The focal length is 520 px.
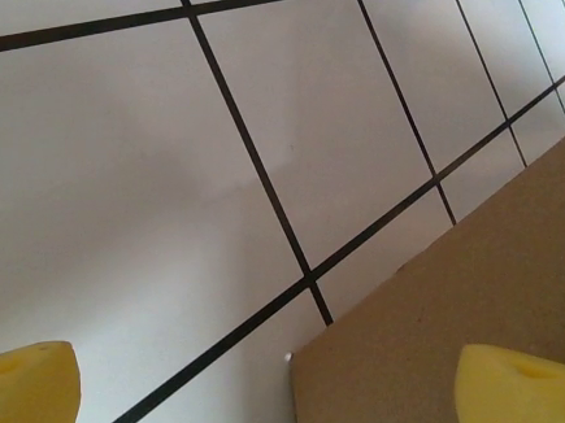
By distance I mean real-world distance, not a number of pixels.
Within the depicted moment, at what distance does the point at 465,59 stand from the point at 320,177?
0.155 meters

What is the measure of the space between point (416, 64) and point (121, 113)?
167 millimetres

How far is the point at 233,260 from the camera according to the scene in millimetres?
161

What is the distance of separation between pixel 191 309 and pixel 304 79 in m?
0.101

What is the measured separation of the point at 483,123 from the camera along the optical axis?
293 mm

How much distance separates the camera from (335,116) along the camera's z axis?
0.207m

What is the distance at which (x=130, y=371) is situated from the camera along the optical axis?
0.133 meters

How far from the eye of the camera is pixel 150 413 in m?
0.135

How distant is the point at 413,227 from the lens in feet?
0.749

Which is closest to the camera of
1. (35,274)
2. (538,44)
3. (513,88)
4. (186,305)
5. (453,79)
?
(35,274)

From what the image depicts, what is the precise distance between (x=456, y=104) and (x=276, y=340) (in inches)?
6.90

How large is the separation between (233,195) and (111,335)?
0.058m

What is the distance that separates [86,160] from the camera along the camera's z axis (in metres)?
0.135

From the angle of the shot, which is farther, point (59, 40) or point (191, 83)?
point (191, 83)

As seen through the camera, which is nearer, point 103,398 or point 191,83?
point 103,398

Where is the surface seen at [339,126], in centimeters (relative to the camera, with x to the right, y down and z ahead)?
(2.3, -3.4, 20.7)

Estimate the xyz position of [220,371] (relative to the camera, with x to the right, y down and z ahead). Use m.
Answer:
(-0.018, 0.046, 0.151)

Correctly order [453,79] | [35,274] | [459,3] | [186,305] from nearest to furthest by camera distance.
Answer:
[35,274], [186,305], [453,79], [459,3]

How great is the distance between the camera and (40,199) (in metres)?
0.125

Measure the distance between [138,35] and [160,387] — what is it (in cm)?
10.2

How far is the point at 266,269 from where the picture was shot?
0.169 meters

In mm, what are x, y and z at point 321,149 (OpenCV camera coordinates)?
(15, -24, 198)
